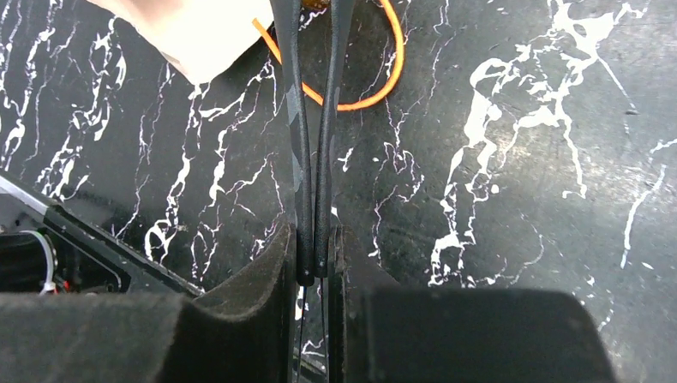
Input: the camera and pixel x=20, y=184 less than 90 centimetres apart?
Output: Yep.
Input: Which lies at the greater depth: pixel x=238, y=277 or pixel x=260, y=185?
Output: Pixel x=260, y=185.
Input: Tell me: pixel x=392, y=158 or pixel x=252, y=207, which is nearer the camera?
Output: Pixel x=392, y=158.
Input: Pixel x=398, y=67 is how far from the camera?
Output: 22.9 centimetres.
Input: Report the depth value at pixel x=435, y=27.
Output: 22.4 centimetres.
